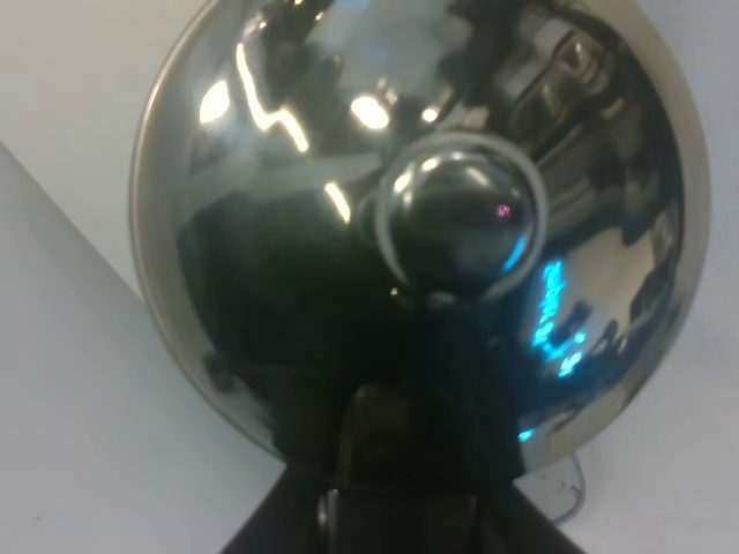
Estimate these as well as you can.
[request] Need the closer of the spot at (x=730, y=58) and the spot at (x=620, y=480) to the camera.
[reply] The spot at (x=730, y=58).
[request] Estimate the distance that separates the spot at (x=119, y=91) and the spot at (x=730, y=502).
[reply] Approx. 28.7 cm.
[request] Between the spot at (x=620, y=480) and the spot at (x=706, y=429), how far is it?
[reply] Approx. 5.6 cm.
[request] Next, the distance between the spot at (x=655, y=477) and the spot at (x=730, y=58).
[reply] Approx. 17.9 cm.
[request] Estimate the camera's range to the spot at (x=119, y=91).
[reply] Approx. 28.1 cm.
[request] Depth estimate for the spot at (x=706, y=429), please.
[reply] Approx. 25.3 cm.
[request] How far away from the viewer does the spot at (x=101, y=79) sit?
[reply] Approx. 28.1 cm.
